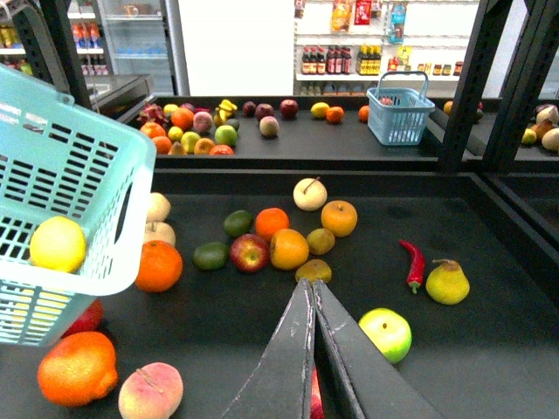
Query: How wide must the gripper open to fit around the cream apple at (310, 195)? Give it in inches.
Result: Looks like 3.5 inches.
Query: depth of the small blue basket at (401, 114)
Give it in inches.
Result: Estimated at 50.7 inches.
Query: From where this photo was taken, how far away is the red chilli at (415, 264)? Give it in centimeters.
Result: Estimated at 71.4 centimeters.
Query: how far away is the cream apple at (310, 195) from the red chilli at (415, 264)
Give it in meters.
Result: Estimated: 0.316 meters.
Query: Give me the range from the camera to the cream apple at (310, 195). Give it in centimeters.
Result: Looks like 90.4 centimeters.
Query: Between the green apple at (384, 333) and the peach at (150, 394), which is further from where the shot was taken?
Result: My answer is the green apple.
